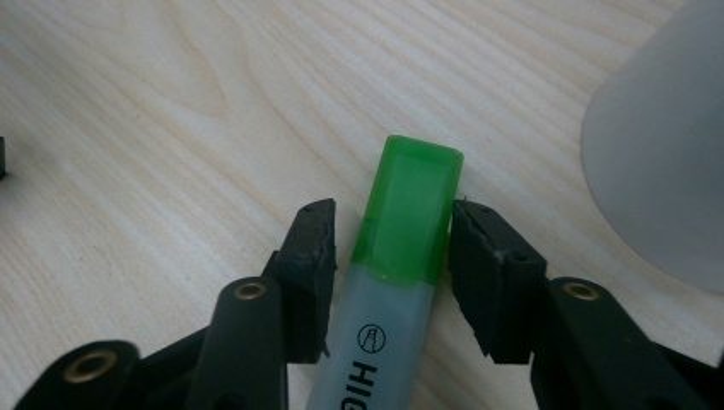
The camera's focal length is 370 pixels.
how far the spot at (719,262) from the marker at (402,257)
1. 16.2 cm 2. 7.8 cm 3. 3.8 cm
2.

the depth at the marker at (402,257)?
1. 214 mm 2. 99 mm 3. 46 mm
2.

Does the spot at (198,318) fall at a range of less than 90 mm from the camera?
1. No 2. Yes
1.

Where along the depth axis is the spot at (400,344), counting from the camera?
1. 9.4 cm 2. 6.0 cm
1.

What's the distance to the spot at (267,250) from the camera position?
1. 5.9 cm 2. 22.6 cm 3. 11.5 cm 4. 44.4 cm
3.

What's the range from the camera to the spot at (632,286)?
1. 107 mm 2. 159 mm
1.

